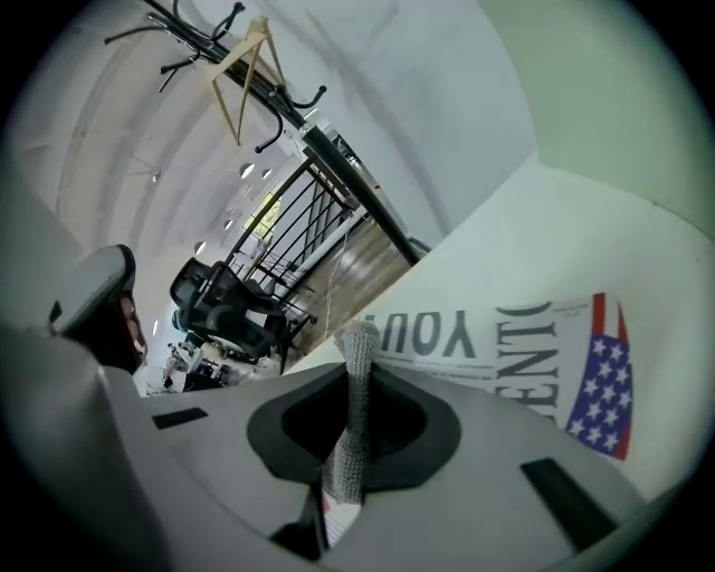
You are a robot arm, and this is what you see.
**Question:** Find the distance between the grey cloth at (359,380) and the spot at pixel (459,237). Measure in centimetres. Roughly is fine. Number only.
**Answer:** 16

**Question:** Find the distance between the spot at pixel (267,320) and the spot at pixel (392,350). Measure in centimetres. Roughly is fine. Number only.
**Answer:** 144

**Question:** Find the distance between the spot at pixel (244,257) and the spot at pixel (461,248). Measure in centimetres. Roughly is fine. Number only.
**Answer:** 203

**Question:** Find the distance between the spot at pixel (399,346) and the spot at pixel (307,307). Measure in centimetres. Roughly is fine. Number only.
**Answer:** 198

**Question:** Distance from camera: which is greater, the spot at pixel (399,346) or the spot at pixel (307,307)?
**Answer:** spot at pixel (307,307)

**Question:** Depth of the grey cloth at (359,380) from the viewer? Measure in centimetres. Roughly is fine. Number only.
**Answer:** 9

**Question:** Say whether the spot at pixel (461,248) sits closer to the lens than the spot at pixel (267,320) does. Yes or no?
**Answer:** yes

